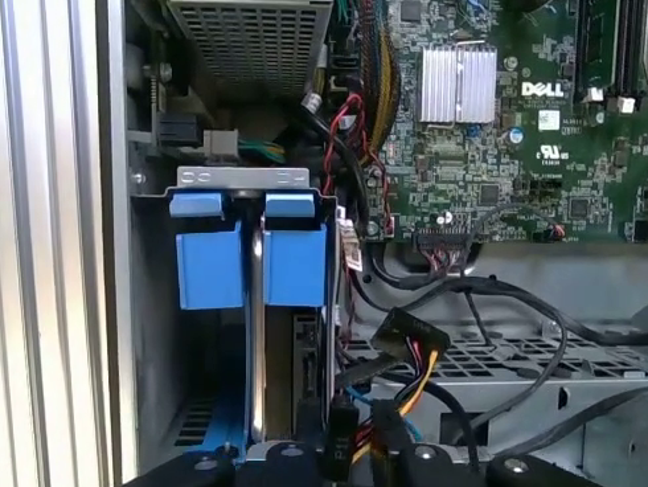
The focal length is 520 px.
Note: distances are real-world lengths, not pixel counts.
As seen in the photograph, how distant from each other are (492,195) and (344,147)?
0.129 meters

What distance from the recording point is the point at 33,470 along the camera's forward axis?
0.341 meters

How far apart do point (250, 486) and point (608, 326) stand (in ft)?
1.052

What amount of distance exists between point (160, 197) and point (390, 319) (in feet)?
0.298

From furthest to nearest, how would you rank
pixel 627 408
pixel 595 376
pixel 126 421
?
1. pixel 595 376
2. pixel 627 408
3. pixel 126 421

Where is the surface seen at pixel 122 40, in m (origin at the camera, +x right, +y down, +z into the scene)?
(-0.061, -0.062, 0.160)

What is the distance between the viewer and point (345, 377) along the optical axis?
207 mm

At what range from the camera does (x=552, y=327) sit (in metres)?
0.340

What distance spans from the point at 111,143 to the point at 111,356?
6.8 cm

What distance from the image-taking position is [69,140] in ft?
1.077

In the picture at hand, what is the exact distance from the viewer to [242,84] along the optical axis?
0.894ft

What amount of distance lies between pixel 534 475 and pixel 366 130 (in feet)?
0.610

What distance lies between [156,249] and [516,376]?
0.182 m

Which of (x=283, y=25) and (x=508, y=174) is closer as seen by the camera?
(x=283, y=25)

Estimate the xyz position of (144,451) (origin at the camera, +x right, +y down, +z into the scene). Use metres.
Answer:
(-0.065, 0.075, 0.183)

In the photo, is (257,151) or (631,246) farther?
(631,246)

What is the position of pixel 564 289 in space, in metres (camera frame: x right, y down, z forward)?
(0.158, 0.030, 0.346)

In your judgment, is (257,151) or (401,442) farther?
(257,151)

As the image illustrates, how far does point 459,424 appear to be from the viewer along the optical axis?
0.796ft

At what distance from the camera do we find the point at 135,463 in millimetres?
171

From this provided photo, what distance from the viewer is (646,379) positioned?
256 millimetres

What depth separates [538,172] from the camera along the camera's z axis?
1.073 feet

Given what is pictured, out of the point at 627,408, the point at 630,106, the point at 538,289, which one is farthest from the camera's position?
the point at 538,289
